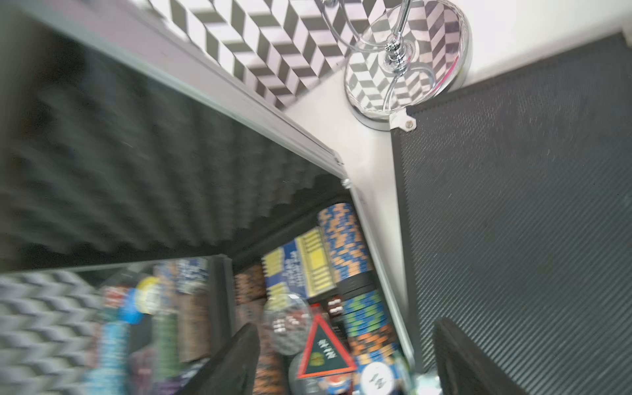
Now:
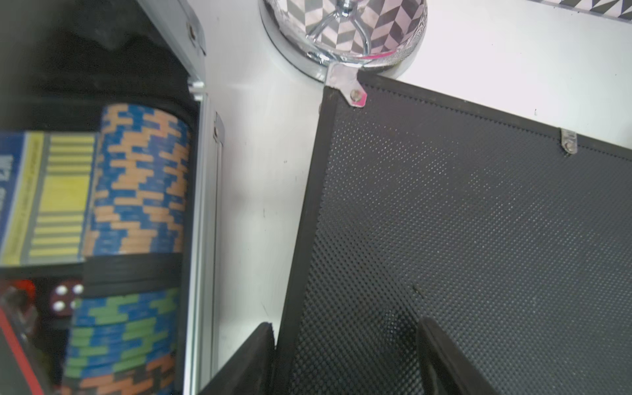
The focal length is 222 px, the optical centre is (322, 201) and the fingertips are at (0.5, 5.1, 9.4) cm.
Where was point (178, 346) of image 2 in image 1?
[390, 319]
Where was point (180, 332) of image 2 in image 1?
[388, 311]
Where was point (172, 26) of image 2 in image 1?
[328, 163]
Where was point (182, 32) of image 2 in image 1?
[333, 163]
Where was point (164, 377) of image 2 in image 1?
[391, 335]
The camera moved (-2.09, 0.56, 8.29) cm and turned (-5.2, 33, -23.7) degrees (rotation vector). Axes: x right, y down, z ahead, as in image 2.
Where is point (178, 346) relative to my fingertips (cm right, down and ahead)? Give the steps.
Match in image 1: (390, 319)
Lens distortion: small
Without the rotation = (390, 319) rotated by (5.2, -33, 23.7) degrees = (211, 290)
Parallax in y = 290 - 346 = -56 px
Pixels from centre = 290 - 201 = 89 px
Depth = (focal length * move down - pixels from centre * move ahead) / parallax = (222 * 0.56 - 89 * 8.29) / (-56) = (124.32 - 737.81) / (-56) = -613.49 / (-56) = 11.0 cm
Right of the camera ~ -7.2 cm
Down from the camera ~ 6.7 cm
From the fingertips = (right, down, depth) - fingertips = (-7.2, 6.7, 11.0) - (0.5, 5.1, 9.4) = (-7.7, 1.6, 1.6) cm
Would the fingertips close on that exact spot? no
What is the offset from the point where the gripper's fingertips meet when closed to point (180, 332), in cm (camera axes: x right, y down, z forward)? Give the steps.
Match in image 1: (388, 311)
Lens distortion: small, but non-square pixels can throw off triangulation
Depth ~ 10.7 cm
Right of the camera ~ -6.9 cm
Down from the camera ~ 5.9 cm
From the fingertips = (right, down, depth) - fingertips = (-6.9, 5.9, 10.7) - (0.5, 5.1, 9.4) = (-7.4, 0.8, 1.3) cm
Would the fingertips close on that exact spot? no
